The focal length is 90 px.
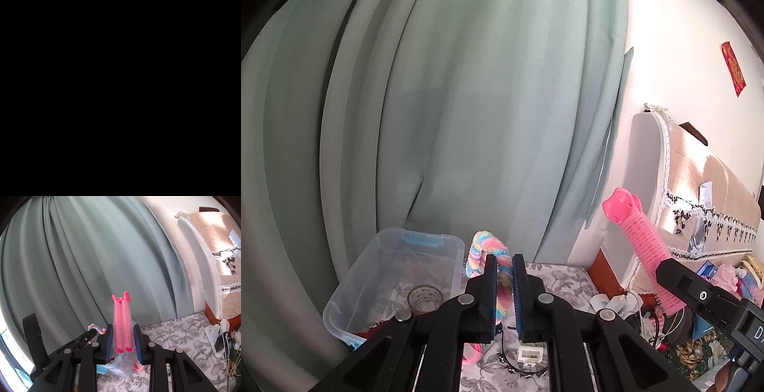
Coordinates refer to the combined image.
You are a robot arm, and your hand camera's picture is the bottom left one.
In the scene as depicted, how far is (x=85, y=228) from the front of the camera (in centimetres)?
39.5

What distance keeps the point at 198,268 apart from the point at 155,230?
0.982 feet

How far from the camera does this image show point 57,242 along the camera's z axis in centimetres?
43.9

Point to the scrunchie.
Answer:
[97,329]

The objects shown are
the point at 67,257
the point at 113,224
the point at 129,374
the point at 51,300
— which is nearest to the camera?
the point at 129,374

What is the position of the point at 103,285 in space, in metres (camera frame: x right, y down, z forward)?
(-0.125, -0.108, 0.594)

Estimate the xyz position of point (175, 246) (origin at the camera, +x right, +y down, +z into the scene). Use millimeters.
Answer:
(250, -262, 326)

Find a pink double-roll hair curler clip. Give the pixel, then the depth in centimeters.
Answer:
(122, 316), 13.0 centimeters

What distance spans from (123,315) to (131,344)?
0.046 m

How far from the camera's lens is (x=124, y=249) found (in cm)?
44.2

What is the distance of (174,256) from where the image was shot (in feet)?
1.183

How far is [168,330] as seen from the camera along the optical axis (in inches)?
20.22

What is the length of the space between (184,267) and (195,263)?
112 mm

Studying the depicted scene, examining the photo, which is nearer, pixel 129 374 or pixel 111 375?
pixel 129 374

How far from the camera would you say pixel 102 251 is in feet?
1.476

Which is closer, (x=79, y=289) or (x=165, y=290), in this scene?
(x=165, y=290)

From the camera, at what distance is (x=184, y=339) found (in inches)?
14.87

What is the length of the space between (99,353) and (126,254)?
1.598ft

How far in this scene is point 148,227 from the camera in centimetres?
34.9
